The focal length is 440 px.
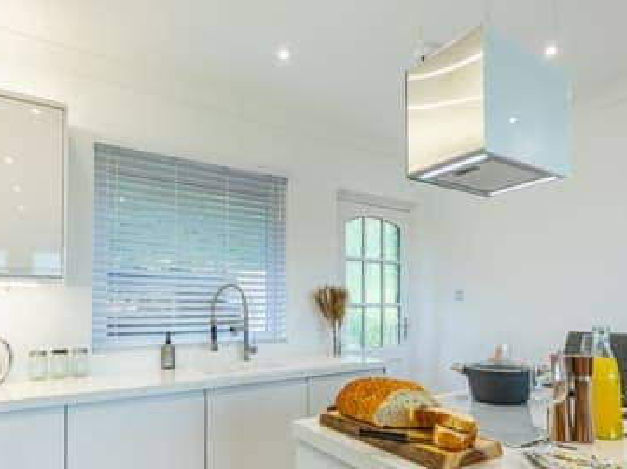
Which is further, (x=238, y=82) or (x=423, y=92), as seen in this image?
(x=238, y=82)

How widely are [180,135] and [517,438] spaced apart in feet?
8.01

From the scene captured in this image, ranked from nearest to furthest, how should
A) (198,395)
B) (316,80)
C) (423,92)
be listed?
(423,92) < (198,395) < (316,80)

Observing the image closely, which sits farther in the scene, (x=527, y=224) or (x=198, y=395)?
(x=527, y=224)

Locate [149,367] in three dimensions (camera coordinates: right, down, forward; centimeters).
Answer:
(-93, 78, 248)

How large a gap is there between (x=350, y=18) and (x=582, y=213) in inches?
77.4

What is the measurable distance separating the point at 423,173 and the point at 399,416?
96 cm

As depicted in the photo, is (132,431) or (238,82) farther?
(238,82)

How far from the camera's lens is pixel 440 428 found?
96 cm

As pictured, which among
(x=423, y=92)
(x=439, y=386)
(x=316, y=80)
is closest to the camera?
(x=423, y=92)

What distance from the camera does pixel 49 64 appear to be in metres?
2.50

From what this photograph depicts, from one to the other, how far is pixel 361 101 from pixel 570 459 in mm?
2651

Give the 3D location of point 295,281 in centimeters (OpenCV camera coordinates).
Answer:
(-12, 36, 311)

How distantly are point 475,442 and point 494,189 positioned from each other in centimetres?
119

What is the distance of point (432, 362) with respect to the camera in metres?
3.82

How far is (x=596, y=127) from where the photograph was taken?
2.93 metres

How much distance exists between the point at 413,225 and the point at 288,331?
1.61m

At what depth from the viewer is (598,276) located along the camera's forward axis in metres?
2.75

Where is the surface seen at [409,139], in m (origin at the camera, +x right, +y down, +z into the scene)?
(0.37, -0.34, 1.72)

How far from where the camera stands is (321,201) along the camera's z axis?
3.33 metres

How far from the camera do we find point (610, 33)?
92.7 inches

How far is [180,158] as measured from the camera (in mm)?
2767

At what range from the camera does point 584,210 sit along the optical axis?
2904 millimetres
